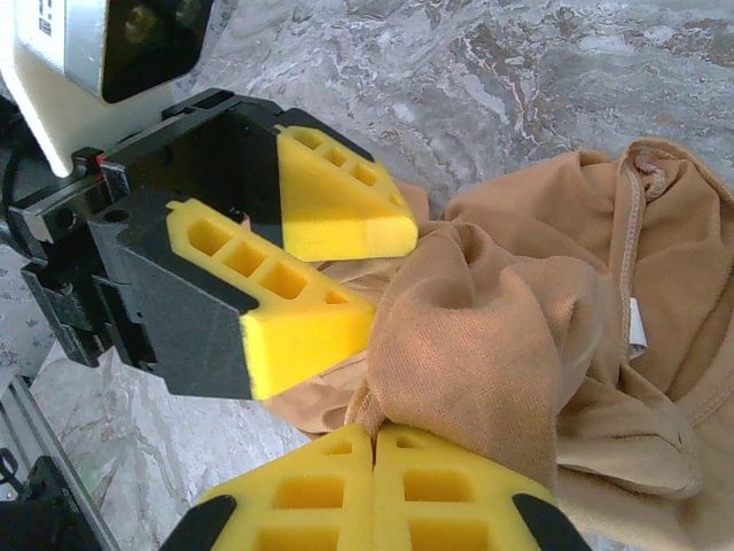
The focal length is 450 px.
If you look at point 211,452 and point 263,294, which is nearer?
point 263,294

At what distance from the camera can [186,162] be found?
0.481 ft

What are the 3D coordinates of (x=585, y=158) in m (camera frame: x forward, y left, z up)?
(0.253, -0.124, 0.067)

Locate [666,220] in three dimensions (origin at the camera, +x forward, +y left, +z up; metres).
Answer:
(0.231, -0.156, 0.029)

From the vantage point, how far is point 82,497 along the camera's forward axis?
0.449 meters

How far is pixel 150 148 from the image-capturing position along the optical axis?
5.20 inches

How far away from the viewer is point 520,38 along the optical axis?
1.127 ft

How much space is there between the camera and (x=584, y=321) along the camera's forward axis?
113 mm

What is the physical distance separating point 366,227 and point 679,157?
18.3 centimetres

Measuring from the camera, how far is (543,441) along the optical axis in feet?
0.272

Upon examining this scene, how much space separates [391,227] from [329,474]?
104mm

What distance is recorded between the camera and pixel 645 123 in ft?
0.869

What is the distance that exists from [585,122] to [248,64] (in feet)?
1.531

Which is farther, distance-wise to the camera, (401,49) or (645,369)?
(401,49)

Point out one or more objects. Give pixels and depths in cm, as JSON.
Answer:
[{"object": "whitish label", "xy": [637, 327], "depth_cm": 22.3}, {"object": "shirt", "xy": [505, 344], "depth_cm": 8.6}]

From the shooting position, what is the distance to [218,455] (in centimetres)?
36.3

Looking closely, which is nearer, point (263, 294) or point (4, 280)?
point (263, 294)

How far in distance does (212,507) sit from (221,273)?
5.9 centimetres
